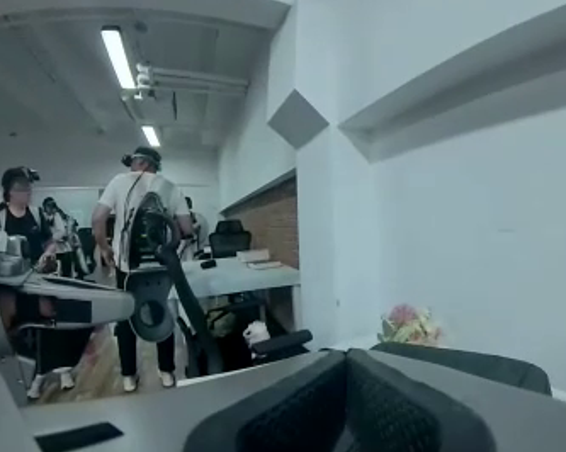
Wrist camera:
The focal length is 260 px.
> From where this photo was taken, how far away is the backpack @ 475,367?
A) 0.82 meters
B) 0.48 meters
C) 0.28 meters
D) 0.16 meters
C)
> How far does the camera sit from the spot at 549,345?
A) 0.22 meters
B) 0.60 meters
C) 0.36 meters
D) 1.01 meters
C)
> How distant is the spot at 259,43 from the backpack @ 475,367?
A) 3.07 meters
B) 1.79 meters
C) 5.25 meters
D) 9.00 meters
A)
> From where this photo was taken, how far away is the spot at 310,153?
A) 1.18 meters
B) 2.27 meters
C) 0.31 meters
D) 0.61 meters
A)
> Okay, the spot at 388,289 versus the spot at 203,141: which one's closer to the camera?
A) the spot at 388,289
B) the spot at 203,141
A)
